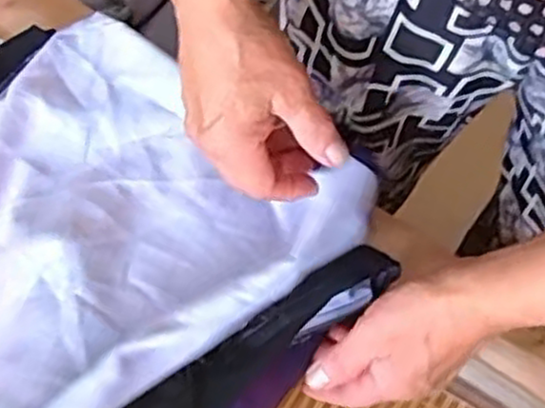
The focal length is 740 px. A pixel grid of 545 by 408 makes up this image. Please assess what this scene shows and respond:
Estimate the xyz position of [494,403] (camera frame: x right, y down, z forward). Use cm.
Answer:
(13.8, 12.8, 48.6)

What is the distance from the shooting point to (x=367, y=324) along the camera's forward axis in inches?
15.65

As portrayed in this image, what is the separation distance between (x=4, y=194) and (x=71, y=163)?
5.0 centimetres

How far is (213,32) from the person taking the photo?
378 mm

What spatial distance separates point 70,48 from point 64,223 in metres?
0.139

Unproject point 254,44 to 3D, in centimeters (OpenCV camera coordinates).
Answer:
(-1.0, -8.0, 37.9)

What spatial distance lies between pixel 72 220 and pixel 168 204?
65 mm

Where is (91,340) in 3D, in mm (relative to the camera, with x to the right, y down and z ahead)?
(-109, 82, 433)

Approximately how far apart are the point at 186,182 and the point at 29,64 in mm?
142

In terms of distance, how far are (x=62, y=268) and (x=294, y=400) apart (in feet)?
0.556

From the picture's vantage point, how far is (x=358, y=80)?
48.4 cm

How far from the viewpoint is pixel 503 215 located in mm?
598

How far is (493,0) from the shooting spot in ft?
1.121

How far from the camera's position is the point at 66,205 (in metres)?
0.469

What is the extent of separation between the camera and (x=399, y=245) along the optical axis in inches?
21.53

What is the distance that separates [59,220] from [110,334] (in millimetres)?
81

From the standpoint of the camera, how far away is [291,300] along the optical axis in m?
0.446

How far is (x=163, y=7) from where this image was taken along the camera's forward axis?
3.493 ft
